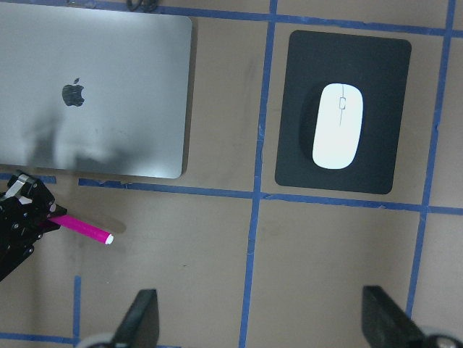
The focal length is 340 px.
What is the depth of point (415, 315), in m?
0.494
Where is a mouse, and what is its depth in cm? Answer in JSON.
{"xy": [340, 116], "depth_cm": 43.7}
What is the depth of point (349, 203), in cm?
47.5
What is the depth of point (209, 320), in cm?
49.5
